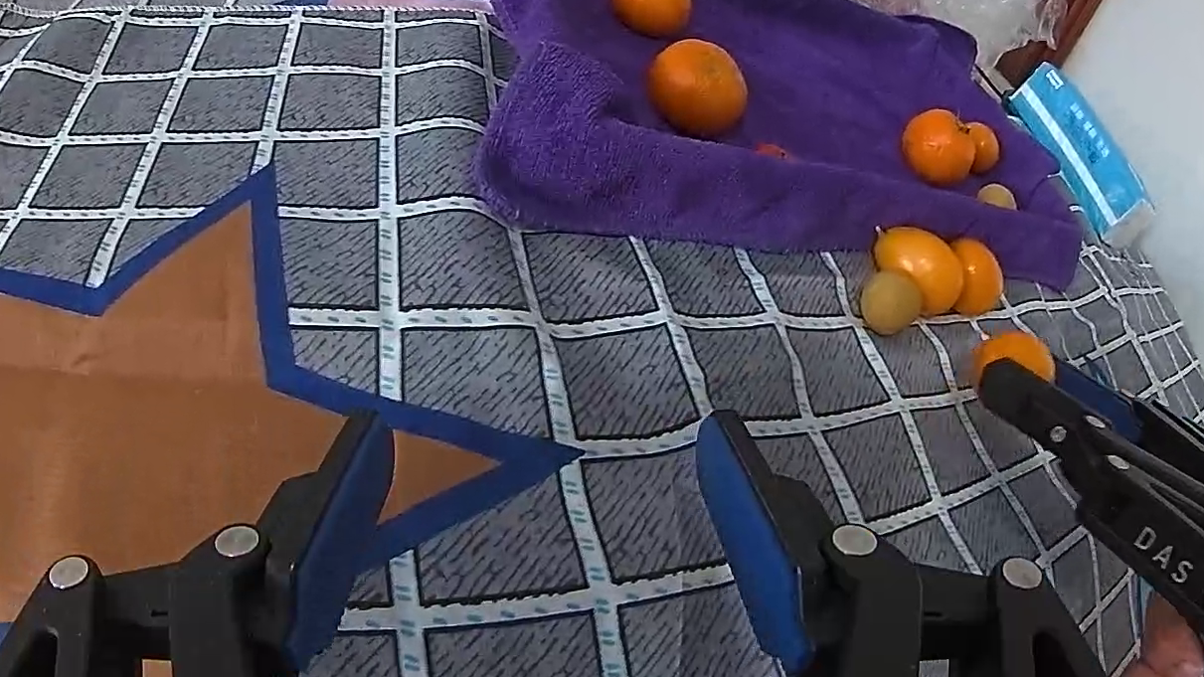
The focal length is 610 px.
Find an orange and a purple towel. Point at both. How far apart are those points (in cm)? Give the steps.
Orange: pixel (697, 91), depth ≈ 22.8 cm
Purple towel: pixel (576, 150), depth ≈ 17.9 cm
Offset across the image ≈ 6.1 cm
Depth offset = 22.8 - 17.9 = 4.9 cm
Total distance = sqrt(offset across the image^2 + depth offset^2) = sqrt(6.1^2 + 4.9^2) = 7.8 cm
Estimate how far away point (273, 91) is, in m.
0.206
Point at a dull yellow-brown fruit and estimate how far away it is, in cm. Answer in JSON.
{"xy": [891, 297], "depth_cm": 20.0}
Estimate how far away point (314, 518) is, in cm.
7.8
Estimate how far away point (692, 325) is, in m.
0.183
